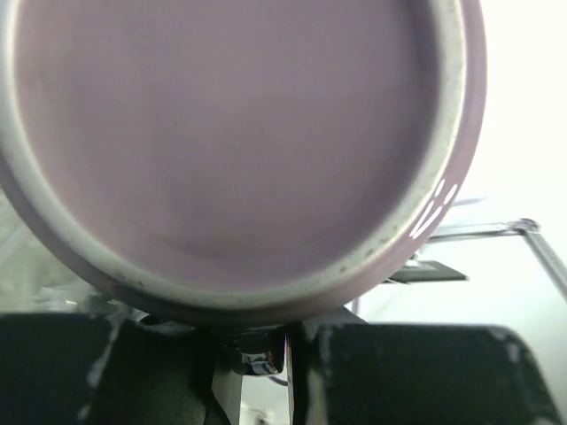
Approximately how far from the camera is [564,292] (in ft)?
2.627

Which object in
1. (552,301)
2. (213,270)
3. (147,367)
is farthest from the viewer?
(552,301)

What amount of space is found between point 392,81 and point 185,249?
5.5 centimetres

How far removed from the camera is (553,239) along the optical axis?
893 millimetres

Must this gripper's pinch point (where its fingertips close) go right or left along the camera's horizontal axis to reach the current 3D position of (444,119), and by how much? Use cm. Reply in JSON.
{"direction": "right", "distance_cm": 3.8}

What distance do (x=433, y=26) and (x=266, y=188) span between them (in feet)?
0.154

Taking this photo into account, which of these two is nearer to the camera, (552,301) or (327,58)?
(327,58)

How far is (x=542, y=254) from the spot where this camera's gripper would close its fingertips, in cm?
96.6

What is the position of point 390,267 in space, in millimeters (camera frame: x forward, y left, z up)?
(68, -21, -10)

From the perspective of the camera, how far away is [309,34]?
0.070 m

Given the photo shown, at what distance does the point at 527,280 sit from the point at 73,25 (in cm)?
127.6

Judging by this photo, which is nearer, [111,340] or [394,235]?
[111,340]

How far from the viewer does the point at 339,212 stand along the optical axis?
69 mm

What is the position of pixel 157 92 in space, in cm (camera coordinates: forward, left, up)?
(6.9, 2.5, 2.5)

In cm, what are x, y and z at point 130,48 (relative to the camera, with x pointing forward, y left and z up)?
(6.9, 3.1, 3.4)

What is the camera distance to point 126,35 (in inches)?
2.72

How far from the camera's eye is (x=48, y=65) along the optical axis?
6.7cm

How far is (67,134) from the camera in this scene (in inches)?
2.67

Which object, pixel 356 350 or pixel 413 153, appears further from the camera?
pixel 413 153

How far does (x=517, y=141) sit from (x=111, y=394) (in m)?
1.036

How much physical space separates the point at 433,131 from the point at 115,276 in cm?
6.8

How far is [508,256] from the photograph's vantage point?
1.018 metres

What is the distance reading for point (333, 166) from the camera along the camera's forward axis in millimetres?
69

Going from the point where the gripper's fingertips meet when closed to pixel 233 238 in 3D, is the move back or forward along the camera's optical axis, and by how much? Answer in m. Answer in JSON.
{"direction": "back", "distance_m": 0.081}

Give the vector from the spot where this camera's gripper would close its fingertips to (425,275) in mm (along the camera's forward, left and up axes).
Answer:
(717, -366, -135)

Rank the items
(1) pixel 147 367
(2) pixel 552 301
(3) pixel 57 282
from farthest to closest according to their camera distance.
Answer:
(2) pixel 552 301 > (3) pixel 57 282 > (1) pixel 147 367

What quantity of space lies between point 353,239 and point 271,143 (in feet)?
0.081
